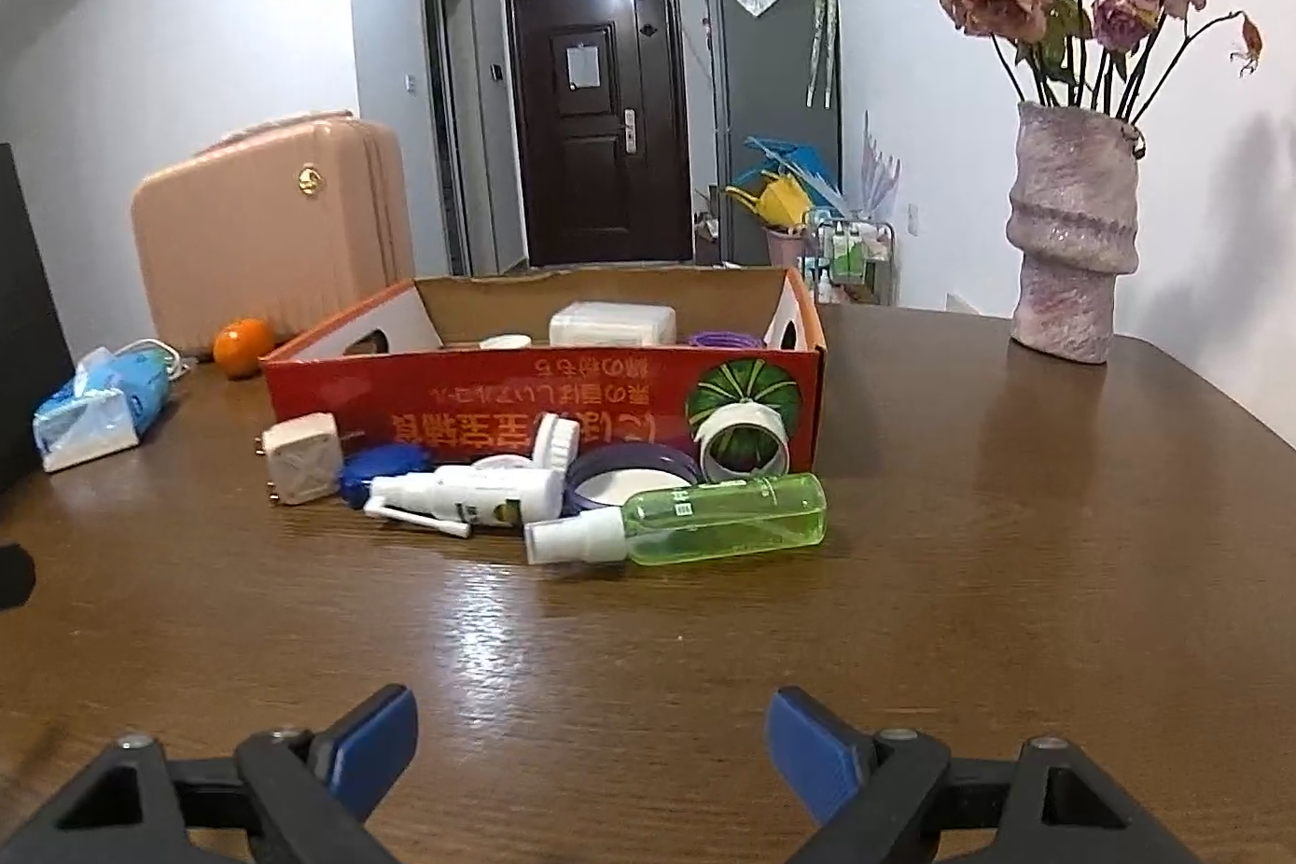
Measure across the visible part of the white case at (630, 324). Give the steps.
True size ≈ 9.2 cm
Endpoints: (549, 324), (675, 324)
Apparent size = 675 - 549 = 126 px
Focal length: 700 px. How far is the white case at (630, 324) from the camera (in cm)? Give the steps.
Depth = focal length * true size / apparent size = 700 * 9.2 / 126 = 51.1 cm
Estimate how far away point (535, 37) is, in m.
3.757
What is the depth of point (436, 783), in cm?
20.2
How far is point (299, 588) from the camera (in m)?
0.296
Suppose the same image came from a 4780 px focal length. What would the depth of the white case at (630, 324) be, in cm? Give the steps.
Depth = focal length * true size / apparent size = 4780 * 9.2 / 126 = 349.0 cm
